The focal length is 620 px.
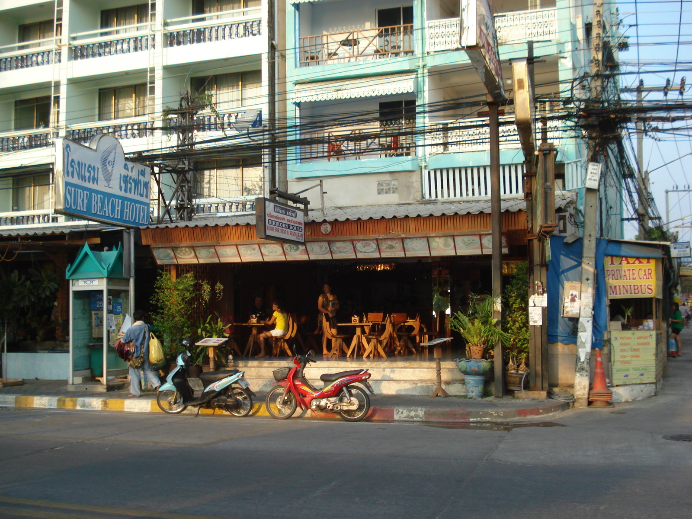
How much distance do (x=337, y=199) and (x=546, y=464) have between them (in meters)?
11.7

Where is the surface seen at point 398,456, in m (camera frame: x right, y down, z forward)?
(0.62, 2.28, 7.21)

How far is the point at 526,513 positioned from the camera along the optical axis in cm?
500

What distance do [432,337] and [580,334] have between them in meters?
5.69

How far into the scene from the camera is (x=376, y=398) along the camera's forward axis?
11.5m

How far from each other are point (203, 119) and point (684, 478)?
15.8 m

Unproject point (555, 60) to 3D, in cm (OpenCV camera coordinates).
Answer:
(557, -527, 1645)

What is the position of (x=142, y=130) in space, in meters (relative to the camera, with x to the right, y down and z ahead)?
(-6.00, -3.80, 18.27)

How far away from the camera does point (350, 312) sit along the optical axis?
17.7m

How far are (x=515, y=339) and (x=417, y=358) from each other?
2931 millimetres

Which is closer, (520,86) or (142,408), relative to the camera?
(520,86)

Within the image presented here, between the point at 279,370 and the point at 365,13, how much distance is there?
12837mm

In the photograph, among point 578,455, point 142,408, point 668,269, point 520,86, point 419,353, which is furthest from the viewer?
point 668,269

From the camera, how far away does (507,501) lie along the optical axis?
5.33 metres

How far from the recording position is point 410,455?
724 centimetres

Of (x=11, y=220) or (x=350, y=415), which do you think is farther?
(x=11, y=220)

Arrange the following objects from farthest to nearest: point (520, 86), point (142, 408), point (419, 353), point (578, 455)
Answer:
point (419, 353), point (142, 408), point (520, 86), point (578, 455)

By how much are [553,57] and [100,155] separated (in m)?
11.6

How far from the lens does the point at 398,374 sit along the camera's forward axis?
1248cm

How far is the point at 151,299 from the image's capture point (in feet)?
46.8

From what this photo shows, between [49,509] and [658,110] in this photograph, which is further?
[658,110]

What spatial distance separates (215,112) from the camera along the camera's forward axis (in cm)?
1759

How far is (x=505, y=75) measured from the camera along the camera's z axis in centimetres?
1731
